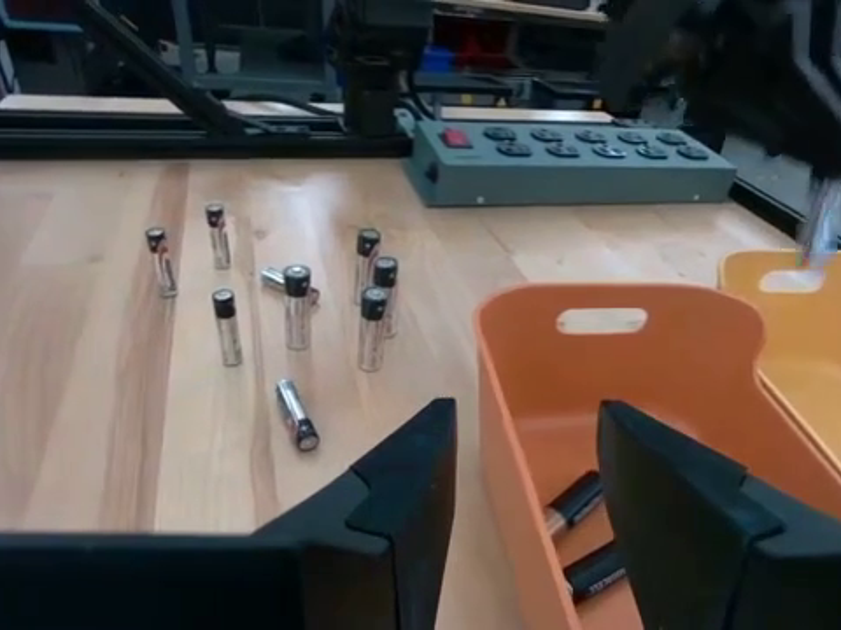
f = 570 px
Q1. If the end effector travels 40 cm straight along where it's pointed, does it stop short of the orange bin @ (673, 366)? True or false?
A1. false

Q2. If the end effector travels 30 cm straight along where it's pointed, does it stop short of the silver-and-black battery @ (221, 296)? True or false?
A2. false

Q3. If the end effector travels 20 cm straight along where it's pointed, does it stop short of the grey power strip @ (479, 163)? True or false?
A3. true

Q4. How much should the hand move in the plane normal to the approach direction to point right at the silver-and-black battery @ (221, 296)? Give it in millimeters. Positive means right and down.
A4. [-140, 35]

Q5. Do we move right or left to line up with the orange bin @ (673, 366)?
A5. right

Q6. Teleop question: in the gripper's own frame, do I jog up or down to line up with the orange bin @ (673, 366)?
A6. down

